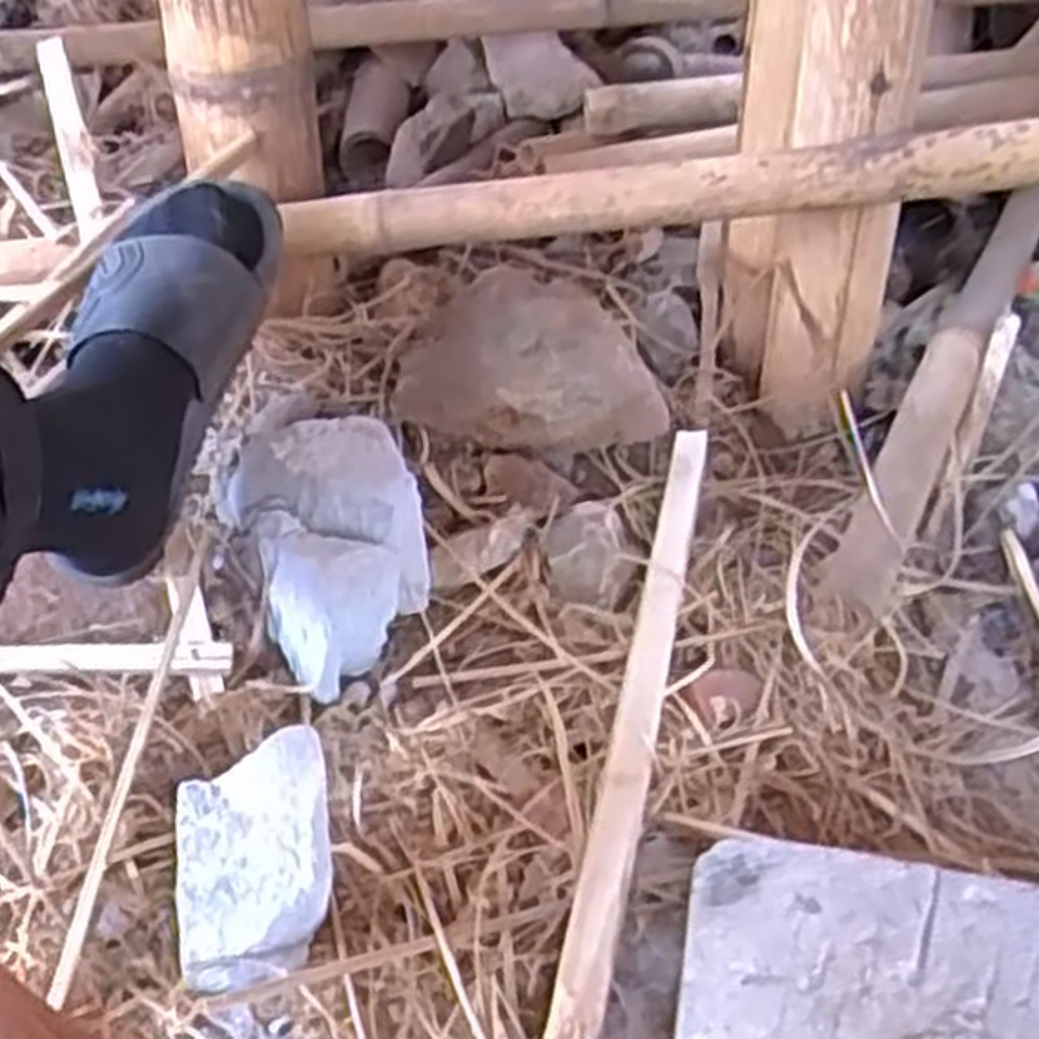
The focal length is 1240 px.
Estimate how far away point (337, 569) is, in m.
0.763
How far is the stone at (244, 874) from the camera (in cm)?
60.6
